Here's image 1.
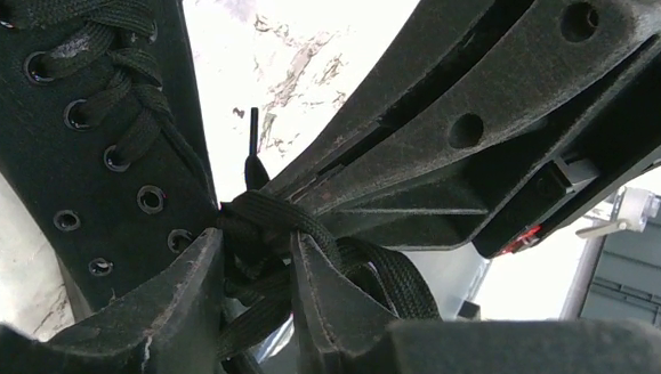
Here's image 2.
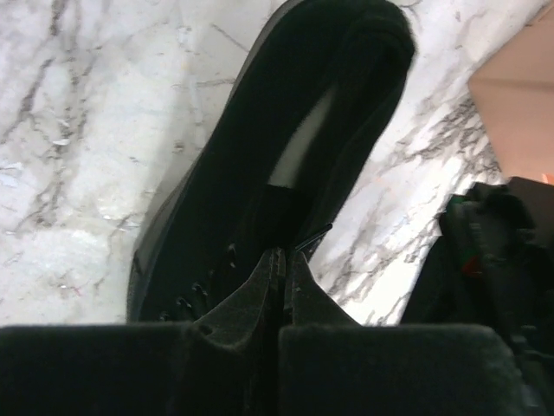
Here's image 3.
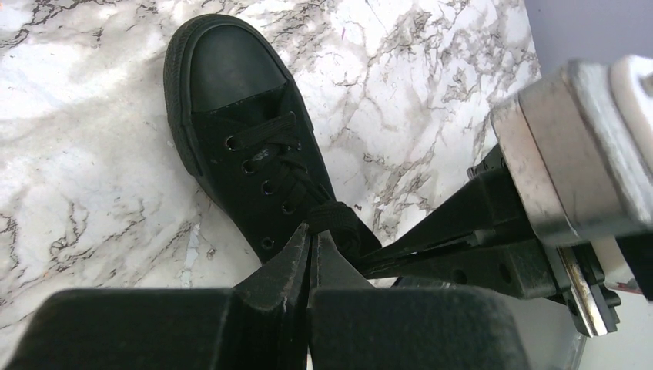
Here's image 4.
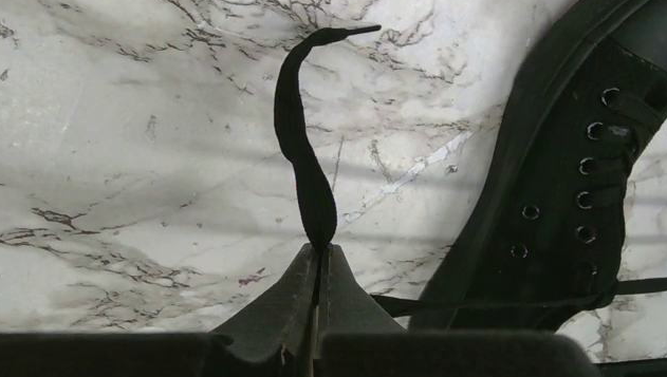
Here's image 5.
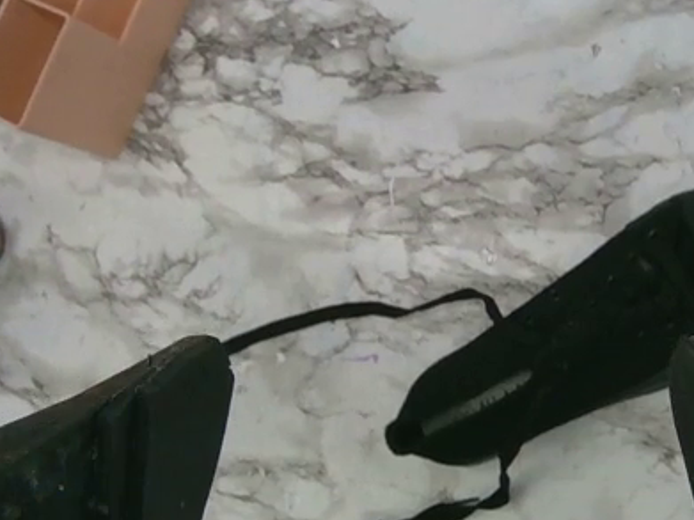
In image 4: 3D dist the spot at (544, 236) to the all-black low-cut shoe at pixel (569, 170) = 3.3cm.
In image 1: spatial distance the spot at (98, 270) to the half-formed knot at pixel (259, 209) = 6.0cm.
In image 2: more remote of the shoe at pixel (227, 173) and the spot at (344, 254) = The spot at (344, 254).
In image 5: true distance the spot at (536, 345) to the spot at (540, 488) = 9.6cm.
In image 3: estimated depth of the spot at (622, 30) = 53.5cm.
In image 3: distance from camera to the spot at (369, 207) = 31.5cm.
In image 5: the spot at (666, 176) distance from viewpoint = 43.3cm.
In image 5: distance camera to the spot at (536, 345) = 41.3cm.
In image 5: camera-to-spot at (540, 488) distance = 44.6cm.
